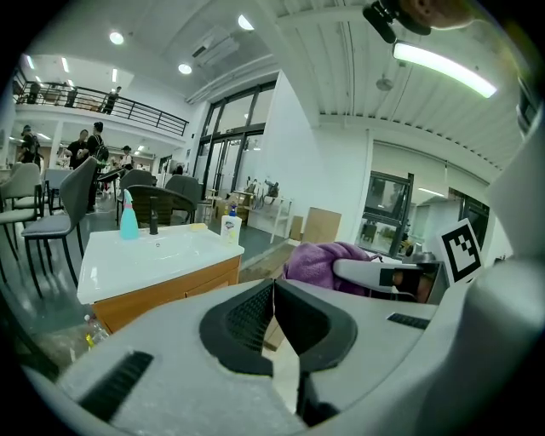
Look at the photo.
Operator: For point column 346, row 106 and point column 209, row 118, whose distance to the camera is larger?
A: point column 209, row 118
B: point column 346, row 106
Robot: A
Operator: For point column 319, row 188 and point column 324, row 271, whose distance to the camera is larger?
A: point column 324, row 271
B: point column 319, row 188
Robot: B
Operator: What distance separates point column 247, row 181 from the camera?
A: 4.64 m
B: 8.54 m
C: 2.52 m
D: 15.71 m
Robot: C
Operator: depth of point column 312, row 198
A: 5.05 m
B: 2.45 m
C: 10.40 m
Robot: B
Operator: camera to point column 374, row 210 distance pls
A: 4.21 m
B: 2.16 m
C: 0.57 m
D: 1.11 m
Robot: B
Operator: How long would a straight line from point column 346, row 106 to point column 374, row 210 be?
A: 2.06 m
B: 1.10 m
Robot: A
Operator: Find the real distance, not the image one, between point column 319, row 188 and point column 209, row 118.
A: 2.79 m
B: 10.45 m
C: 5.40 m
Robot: C
